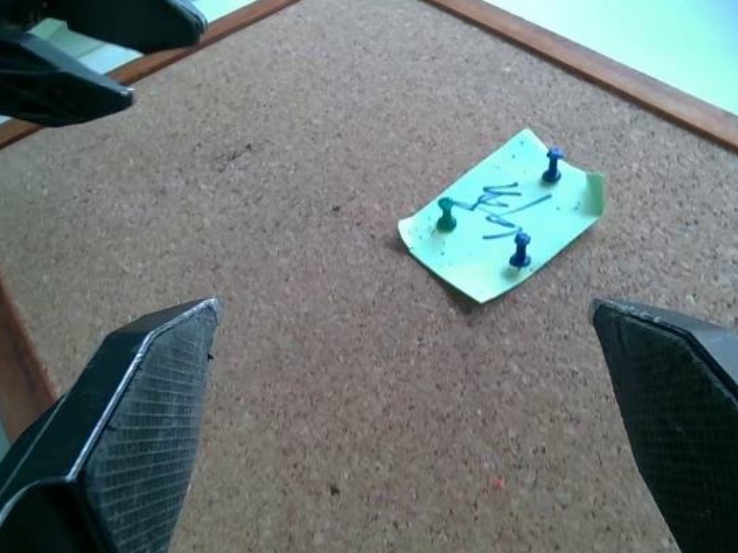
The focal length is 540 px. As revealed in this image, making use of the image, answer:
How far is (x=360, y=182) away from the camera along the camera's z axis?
0.233m

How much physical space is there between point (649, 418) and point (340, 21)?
292 mm

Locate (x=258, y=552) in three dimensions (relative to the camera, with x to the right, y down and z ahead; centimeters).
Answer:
(-3.1, 7.9, 15.2)

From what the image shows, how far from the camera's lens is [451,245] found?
207mm

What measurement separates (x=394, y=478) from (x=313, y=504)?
25mm

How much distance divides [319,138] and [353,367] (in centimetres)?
12.1

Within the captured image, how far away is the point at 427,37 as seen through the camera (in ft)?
0.962

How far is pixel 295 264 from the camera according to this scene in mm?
210

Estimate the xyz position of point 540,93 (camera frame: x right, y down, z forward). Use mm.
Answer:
(81, -87, 255)

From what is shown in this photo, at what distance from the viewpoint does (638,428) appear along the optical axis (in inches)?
3.42

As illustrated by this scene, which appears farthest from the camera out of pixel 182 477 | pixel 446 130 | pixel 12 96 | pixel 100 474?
pixel 446 130

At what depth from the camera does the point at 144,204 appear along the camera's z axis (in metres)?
0.239

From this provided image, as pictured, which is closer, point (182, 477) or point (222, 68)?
point (182, 477)

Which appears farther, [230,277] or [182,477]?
[230,277]

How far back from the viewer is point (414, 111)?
258 millimetres

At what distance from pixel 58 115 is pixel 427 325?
0.142 meters

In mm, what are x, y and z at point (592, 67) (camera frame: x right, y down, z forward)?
(108, -101, 259)

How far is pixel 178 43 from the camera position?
0.688 feet

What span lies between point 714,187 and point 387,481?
6.67 inches

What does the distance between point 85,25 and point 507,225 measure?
0.594 ft

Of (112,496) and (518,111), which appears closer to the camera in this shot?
(112,496)

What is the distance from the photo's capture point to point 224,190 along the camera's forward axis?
23.9cm

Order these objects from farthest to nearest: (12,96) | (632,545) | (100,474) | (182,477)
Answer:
(12,96) → (632,545) → (182,477) → (100,474)
